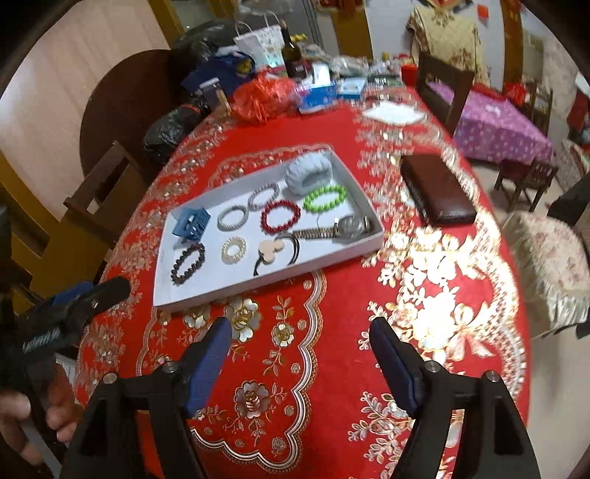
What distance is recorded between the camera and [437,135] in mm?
397

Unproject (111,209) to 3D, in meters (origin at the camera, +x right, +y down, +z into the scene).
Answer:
(-0.771, -0.220, 0.695)

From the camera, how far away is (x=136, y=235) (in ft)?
1.49

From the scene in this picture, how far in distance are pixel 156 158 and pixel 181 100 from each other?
64.2 cm

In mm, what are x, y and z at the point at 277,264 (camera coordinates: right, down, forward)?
(-26, 3, 308)

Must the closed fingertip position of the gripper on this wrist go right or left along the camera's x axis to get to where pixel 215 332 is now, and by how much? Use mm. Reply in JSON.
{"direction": "left", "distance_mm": 40}

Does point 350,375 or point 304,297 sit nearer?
point 350,375

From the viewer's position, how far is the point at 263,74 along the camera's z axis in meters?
0.58

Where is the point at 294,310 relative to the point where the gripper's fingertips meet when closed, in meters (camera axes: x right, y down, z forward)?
(-0.004, 0.022, 0.142)

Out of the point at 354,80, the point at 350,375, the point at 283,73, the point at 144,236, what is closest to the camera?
the point at 350,375

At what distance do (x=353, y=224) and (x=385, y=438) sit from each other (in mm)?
263

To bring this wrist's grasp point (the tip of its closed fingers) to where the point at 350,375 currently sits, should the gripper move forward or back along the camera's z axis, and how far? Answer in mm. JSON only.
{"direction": "forward", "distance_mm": 87}

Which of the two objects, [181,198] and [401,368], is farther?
[181,198]

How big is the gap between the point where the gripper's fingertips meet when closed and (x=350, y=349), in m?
0.13

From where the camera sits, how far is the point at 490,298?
0.21 m

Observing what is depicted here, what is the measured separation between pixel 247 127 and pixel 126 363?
27.08 inches

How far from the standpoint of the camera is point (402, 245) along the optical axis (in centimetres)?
28.1

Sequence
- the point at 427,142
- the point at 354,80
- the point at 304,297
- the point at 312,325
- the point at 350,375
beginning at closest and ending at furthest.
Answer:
the point at 350,375
the point at 312,325
the point at 304,297
the point at 427,142
the point at 354,80

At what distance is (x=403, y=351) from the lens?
0.275 ft

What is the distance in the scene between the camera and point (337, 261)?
28.6cm

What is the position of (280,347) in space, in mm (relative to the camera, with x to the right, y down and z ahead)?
(-19, 99, 250)

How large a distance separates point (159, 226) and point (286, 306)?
366mm

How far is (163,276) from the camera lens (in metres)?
0.33

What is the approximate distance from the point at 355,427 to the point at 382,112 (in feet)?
2.23

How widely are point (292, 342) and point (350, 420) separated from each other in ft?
0.37

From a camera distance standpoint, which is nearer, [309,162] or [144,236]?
[309,162]

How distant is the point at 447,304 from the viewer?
0.23 meters
